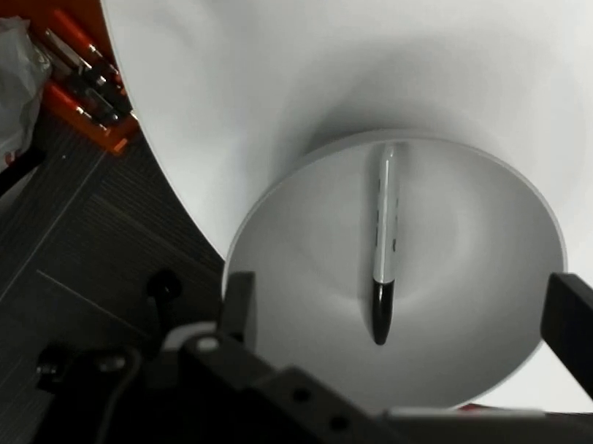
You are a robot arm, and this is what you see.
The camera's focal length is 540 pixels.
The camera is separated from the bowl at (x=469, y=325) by 32 centimetres.
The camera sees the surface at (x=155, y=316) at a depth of 126 centimetres.
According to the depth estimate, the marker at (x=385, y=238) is 32 centimetres from the camera.
